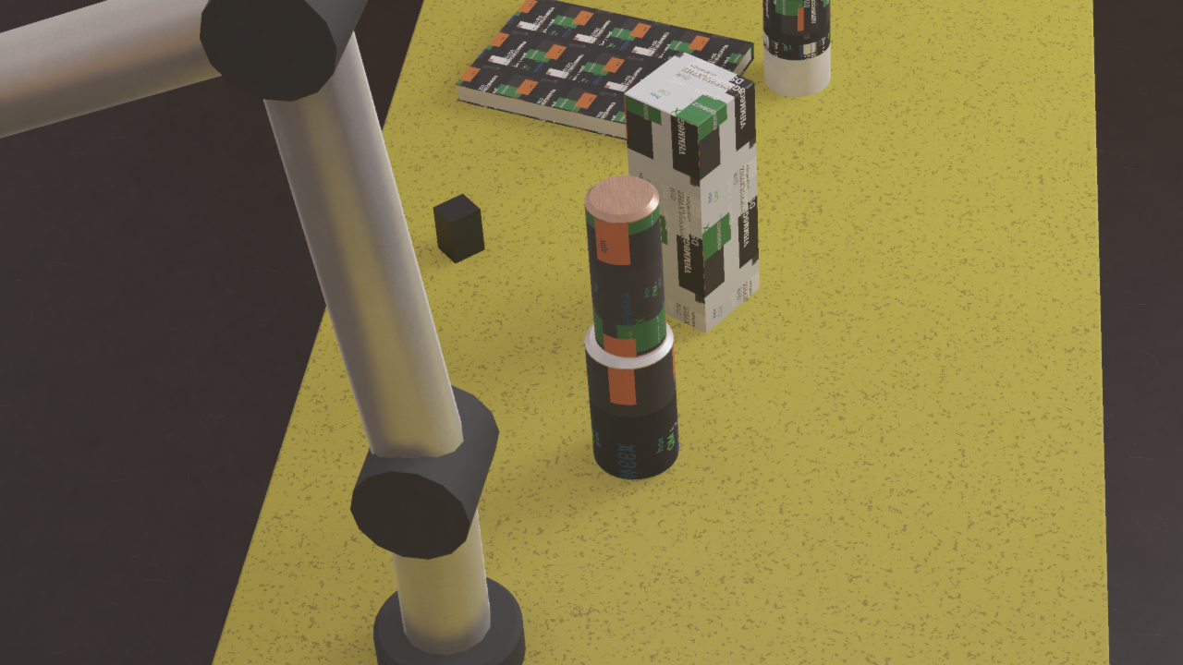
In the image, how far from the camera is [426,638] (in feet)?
5.910

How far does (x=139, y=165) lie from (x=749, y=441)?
1.853 meters

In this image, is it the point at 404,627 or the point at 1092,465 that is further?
the point at 1092,465

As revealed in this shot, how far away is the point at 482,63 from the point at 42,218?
1.377 m

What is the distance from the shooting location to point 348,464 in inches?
79.25

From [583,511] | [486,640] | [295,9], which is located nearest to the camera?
[295,9]

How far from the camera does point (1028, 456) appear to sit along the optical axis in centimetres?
197.4

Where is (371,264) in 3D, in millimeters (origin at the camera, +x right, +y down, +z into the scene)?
(-135, -42, 1588)

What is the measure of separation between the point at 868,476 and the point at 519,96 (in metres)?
0.561

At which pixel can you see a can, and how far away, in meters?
[626, 266], 1.840 meters

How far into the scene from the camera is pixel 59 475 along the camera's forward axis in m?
3.190

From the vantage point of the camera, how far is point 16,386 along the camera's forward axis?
3.321 m

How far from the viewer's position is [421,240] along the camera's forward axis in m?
2.218

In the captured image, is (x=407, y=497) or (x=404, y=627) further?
(x=404, y=627)

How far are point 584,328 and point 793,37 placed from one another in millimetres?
366

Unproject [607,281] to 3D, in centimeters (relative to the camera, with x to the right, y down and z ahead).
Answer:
(1.2, -3.7, 185.4)

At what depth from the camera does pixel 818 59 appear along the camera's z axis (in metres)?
2.323

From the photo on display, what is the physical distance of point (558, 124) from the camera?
2.333m
